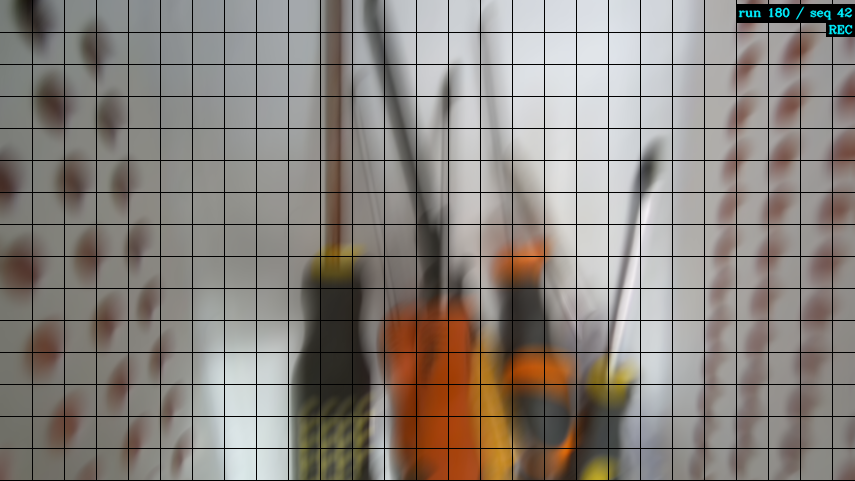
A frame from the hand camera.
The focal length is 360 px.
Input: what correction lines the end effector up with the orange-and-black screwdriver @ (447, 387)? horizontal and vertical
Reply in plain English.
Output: I'd say 0.0 inches left and 0.3 inches up.
